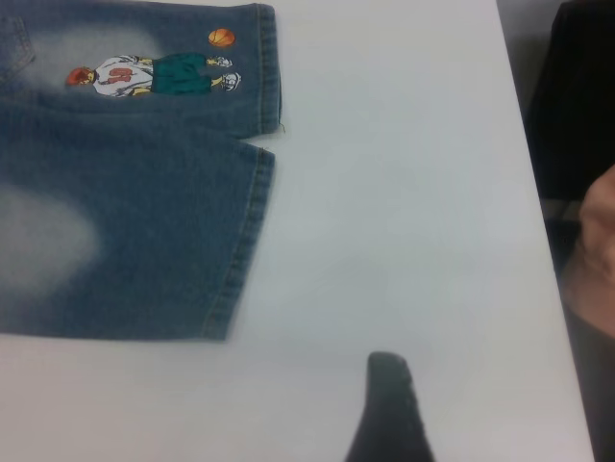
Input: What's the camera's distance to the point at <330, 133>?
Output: 55.5 cm
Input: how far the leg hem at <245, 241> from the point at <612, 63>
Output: 50.8 cm
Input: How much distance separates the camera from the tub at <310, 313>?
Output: I don't see the tub anywhere in the frame.
